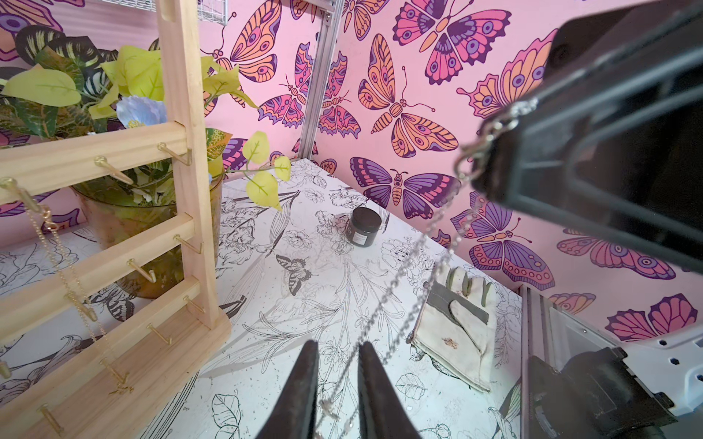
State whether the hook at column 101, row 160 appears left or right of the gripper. From what I can see, left.
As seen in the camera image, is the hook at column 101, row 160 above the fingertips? Yes.
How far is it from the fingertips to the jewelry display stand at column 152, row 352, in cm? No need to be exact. 32 cm from the fingertips.
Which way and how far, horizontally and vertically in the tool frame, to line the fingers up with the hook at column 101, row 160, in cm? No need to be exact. The in-plane displacement from the gripper axis to the hook at column 101, row 160 amounts to 15 cm left and 5 cm up.
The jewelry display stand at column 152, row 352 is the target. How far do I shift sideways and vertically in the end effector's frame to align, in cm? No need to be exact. The gripper should go 23 cm left and 19 cm down.
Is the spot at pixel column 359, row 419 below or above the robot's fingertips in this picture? In the picture, the spot at pixel column 359, row 419 is below the robot's fingertips.
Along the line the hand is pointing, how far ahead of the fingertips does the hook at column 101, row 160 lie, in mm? 93 mm from the fingertips.
